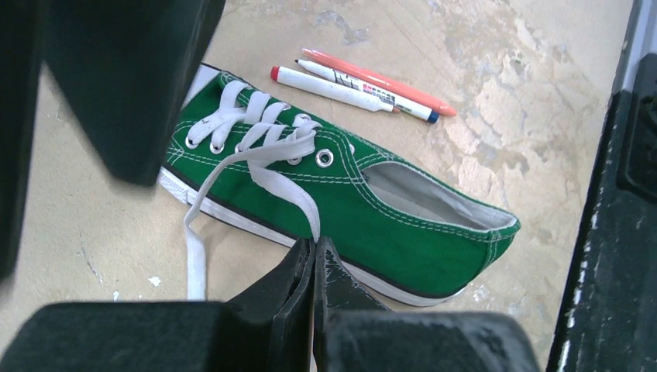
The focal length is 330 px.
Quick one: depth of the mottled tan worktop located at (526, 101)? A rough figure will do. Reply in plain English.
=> From where the picture was taken, the mottled tan worktop located at (526, 101) is about 31 cm away.
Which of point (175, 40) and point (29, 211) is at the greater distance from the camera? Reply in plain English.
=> As for point (175, 40) and point (29, 211), the farther away is point (29, 211).
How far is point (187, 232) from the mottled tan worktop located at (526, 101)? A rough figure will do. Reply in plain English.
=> The Euclidean distance from point (187, 232) to the mottled tan worktop located at (526, 101) measures 31 cm.
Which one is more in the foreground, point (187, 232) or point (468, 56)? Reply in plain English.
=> From the camera's viewpoint, the closer of point (187, 232) and point (468, 56) is point (187, 232).
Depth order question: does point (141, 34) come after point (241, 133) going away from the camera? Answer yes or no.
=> no
